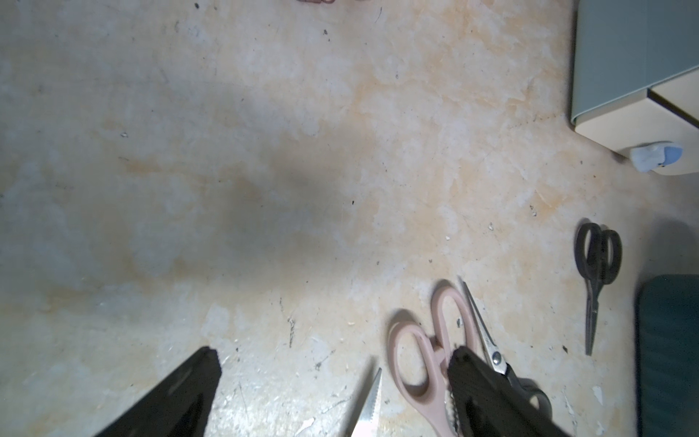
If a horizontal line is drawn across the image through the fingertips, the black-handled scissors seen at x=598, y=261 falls above it.
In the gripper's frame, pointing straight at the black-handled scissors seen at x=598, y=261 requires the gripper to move down.
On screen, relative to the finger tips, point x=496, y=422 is lower.
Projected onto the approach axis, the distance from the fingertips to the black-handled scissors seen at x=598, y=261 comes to 13.1 cm.
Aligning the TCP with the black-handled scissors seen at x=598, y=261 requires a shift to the right.
